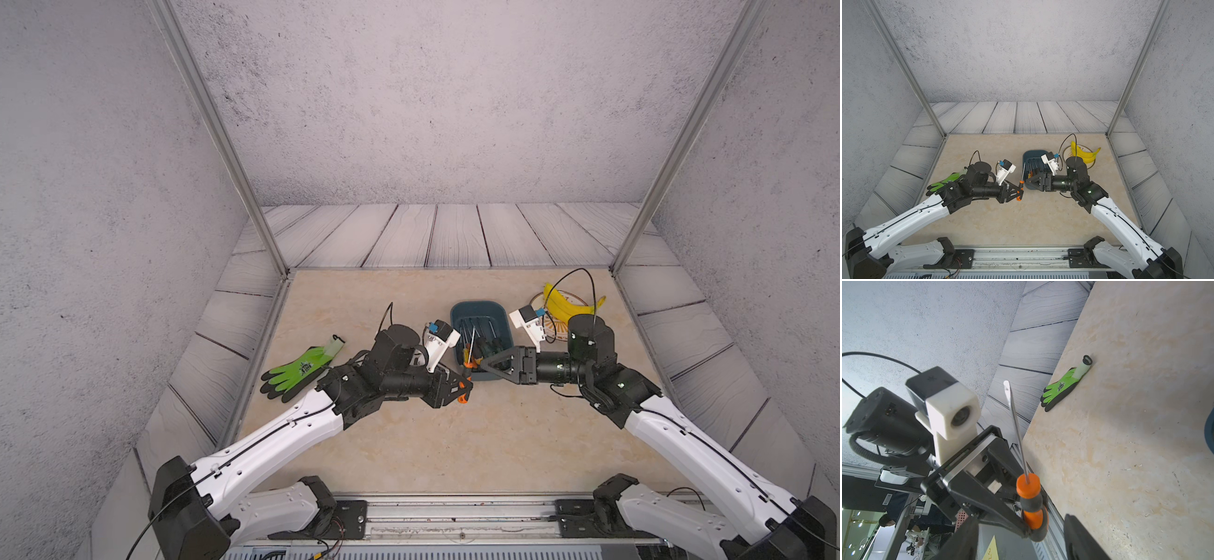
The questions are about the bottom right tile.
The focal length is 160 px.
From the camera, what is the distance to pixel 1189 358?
29.6 centimetres

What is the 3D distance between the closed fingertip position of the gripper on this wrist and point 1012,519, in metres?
0.053

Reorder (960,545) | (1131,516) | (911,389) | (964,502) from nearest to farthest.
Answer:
1. (960,545)
2. (911,389)
3. (964,502)
4. (1131,516)

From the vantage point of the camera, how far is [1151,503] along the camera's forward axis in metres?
0.265

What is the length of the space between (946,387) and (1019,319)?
64.8 cm

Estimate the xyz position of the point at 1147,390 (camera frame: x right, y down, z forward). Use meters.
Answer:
(0.244, -0.057, 0.336)

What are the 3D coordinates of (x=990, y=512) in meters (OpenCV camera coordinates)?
(-0.036, 0.081, 0.142)

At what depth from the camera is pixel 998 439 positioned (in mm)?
172

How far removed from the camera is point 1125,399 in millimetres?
368

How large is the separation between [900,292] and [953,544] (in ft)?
2.640

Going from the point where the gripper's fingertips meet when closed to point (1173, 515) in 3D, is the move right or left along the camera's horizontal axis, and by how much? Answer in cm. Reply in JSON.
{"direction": "right", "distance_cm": 22.3}

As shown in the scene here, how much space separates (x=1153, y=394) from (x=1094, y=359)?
21.8 cm

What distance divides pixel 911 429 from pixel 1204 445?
1.304ft

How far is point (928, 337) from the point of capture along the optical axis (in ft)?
2.034

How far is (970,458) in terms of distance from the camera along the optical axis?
6.20 inches

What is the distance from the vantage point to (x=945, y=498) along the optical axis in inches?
6.10

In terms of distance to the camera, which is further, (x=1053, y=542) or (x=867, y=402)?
(x=1053, y=542)

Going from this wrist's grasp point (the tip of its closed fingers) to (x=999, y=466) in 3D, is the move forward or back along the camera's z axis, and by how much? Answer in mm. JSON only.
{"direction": "forward", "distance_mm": 77}

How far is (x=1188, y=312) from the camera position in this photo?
0.325 metres

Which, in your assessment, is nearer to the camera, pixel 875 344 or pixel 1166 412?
pixel 1166 412

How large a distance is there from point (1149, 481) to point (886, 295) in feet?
2.999

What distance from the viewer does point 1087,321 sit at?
589mm

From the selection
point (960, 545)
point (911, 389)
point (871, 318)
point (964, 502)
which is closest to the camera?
point (960, 545)

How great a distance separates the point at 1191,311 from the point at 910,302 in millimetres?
809

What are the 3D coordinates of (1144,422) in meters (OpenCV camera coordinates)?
(0.228, 0.004, 0.319)

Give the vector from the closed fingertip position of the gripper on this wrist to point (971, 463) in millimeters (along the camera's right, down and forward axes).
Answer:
(-55, -14, 64)

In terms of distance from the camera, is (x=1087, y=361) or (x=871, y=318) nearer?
(x=1087, y=361)
